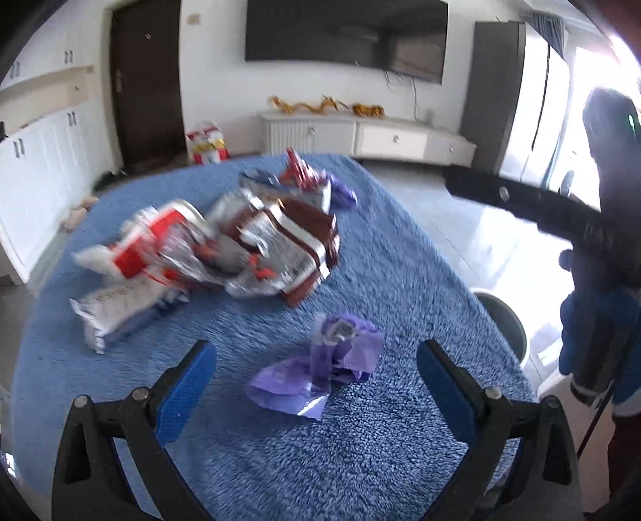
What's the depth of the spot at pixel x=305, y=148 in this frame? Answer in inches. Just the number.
58.6

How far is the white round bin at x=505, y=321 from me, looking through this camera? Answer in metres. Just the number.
0.488

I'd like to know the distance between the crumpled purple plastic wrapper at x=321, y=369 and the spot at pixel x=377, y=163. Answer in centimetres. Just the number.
196.4

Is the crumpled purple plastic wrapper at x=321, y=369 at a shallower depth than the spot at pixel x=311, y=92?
yes

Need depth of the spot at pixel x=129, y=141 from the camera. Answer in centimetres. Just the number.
174.5

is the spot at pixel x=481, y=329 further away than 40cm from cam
no

